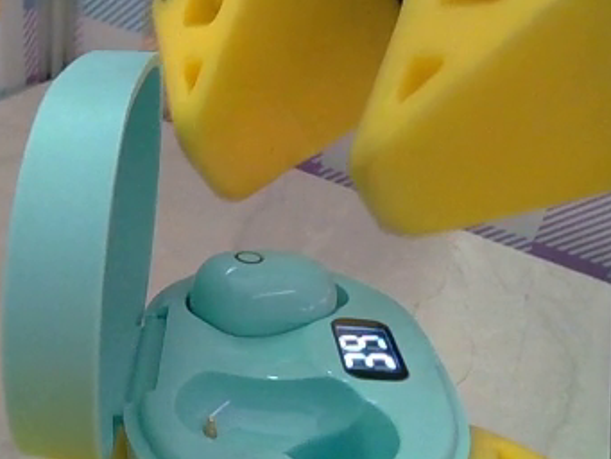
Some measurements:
**Give me the depth of pixel (172, 391).**
78 millimetres

**What is the depth value of pixel (574, 124)?**
81 millimetres

**What distance is there between pixel (239, 174) and pixel (172, 391)?**
42 millimetres

**Please tell me whether pixel (183, 6) or pixel (217, 323) is farther from the camera.**
pixel (183, 6)

